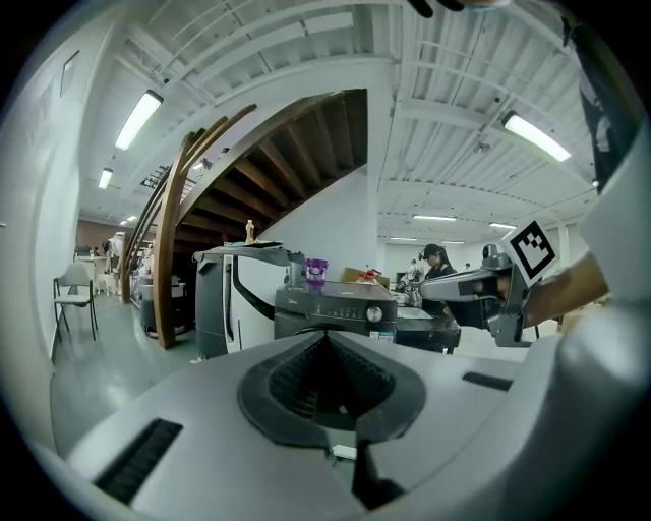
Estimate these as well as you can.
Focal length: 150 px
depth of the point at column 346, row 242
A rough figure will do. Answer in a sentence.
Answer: The camera is 2.1 meters from the point at column 346, row 242.
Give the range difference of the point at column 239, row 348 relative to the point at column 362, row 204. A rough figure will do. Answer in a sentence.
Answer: My estimate is -1.2 meters.
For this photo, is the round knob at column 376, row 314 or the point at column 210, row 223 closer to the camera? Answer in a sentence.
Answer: That would be the round knob at column 376, row 314.
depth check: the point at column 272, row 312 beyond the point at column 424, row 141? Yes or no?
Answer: No
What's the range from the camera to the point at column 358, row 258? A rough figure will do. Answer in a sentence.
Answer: I'd estimate 2.1 meters.
